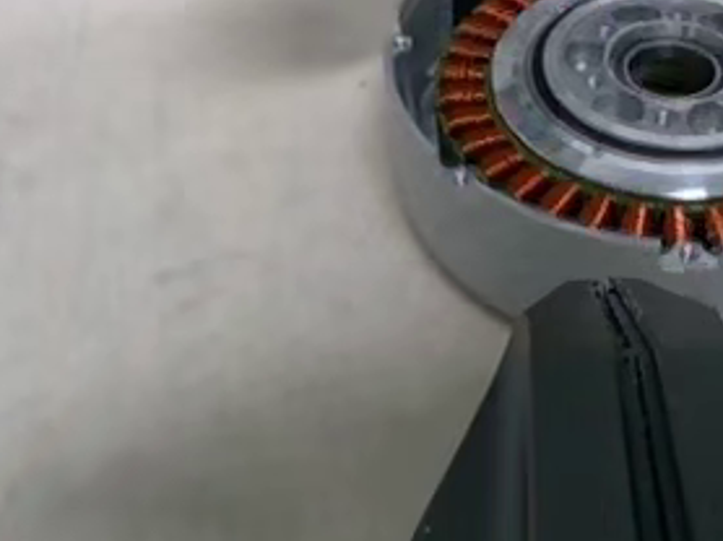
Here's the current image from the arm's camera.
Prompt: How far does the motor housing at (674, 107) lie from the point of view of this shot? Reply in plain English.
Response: The depth is 15 cm.

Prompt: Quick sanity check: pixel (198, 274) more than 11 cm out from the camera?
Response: Yes.

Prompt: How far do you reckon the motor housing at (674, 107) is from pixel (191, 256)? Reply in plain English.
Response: I get 8 cm.

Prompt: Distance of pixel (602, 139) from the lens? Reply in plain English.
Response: The depth is 15 cm.

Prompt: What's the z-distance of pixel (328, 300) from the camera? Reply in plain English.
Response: The camera is 17 cm from pixel (328, 300).

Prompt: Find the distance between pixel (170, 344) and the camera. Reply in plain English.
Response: Somewhere near 17 cm.

